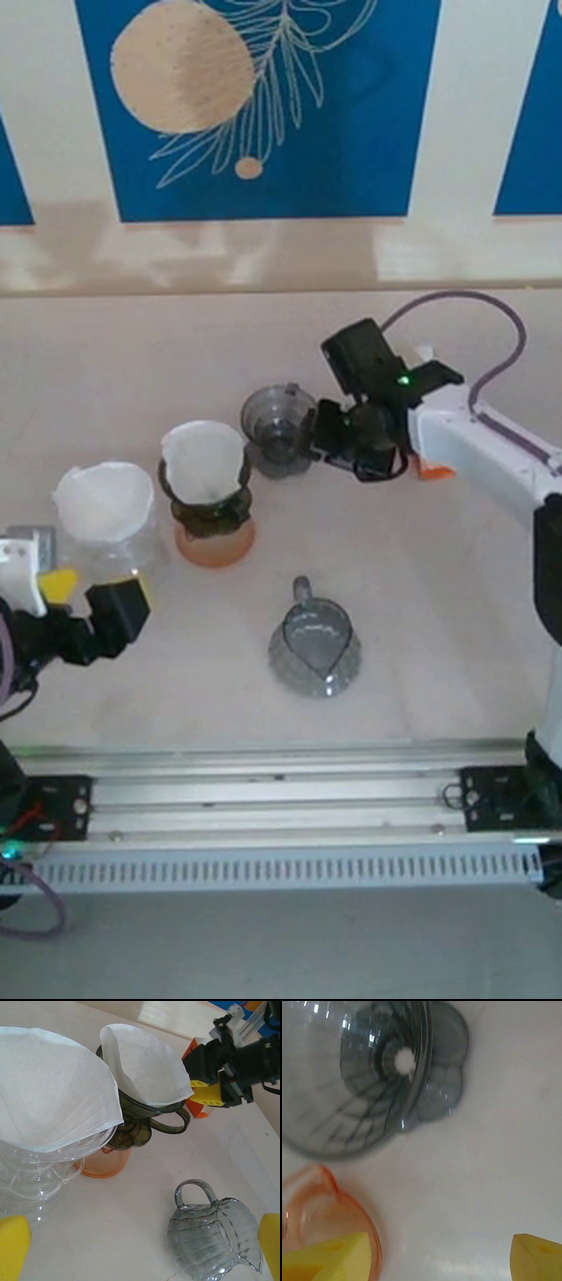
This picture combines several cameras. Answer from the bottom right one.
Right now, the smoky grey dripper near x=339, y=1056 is 12.6cm from the gripper tips.
